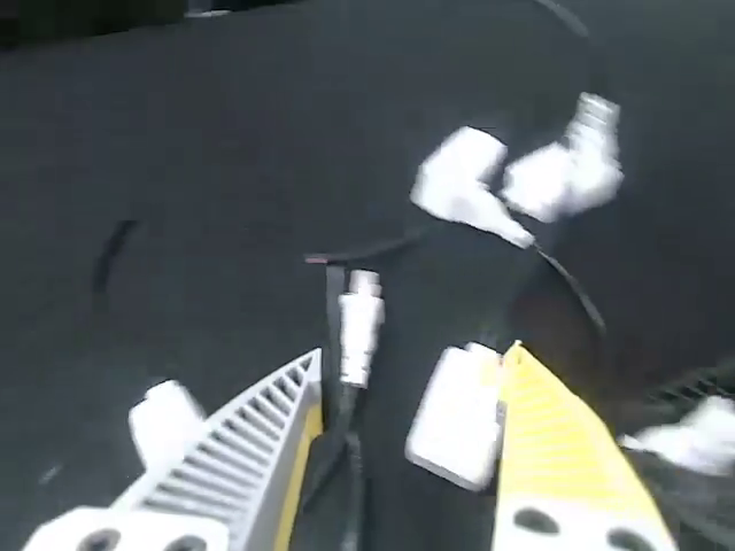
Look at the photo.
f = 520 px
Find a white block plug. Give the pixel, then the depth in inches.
(454, 424), 8.0 inches
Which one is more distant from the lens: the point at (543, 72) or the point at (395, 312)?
The point at (543, 72).
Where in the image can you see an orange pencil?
I don't see any orange pencil in this image.
